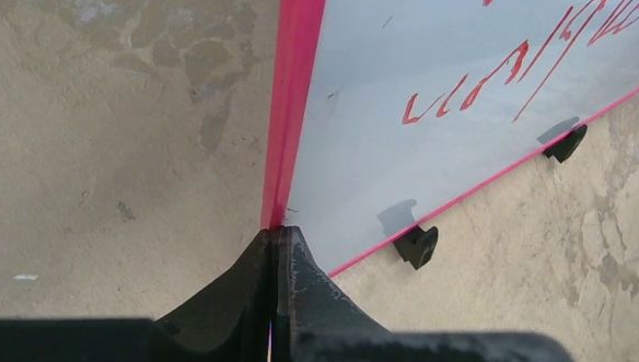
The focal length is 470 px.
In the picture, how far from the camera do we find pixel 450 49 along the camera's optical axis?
11.3cm

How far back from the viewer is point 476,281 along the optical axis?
32.6cm

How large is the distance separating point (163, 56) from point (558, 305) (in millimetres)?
323

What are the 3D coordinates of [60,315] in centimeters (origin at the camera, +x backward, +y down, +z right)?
(-22.4, 6.4, -12.4)

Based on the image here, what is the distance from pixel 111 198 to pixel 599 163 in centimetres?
36.7

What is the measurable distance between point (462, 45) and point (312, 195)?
57 mm

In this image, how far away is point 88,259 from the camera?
0.230 meters

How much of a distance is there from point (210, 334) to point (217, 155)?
196mm

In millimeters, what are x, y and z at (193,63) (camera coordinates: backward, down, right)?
(-259, -66, -71)

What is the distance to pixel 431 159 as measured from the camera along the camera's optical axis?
177 mm

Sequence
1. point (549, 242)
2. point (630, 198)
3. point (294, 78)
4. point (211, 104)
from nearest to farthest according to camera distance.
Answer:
point (294, 78) → point (211, 104) → point (549, 242) → point (630, 198)

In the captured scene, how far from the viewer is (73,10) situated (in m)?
0.236

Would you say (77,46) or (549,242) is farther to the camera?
(549,242)

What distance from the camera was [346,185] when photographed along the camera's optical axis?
0.147m

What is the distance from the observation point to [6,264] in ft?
0.708

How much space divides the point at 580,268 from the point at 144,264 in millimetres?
317

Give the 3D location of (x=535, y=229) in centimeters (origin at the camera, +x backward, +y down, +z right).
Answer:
(-35.2, 3.5, 15.9)

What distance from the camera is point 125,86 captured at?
24.3 centimetres

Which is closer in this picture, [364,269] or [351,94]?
[351,94]

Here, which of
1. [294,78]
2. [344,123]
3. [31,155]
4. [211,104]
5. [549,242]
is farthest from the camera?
[549,242]

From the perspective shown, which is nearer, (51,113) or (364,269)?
(51,113)

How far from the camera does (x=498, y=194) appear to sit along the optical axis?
34.0 cm

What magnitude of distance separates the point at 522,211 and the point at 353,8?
30.8cm
